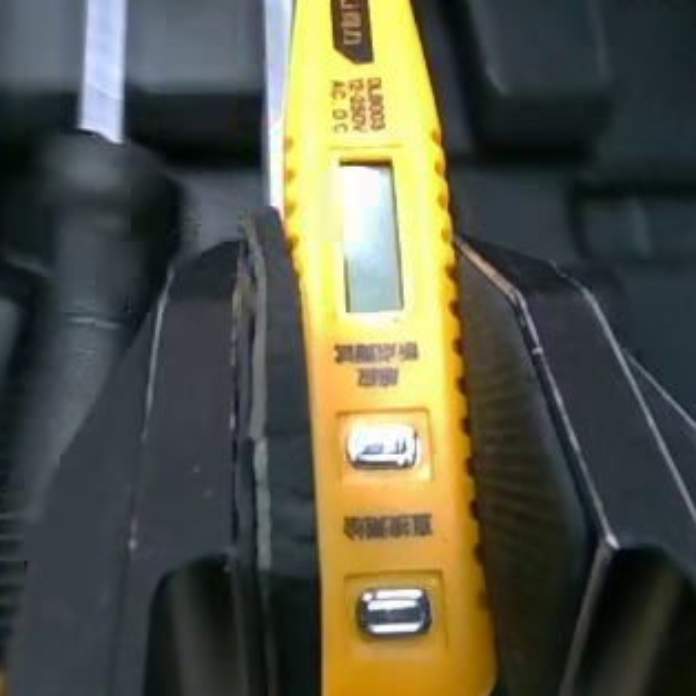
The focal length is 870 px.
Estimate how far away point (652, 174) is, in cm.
13.3
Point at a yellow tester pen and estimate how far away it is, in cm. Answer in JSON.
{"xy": [408, 650], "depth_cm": 8.0}
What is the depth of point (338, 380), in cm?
8.3
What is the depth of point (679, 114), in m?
0.14
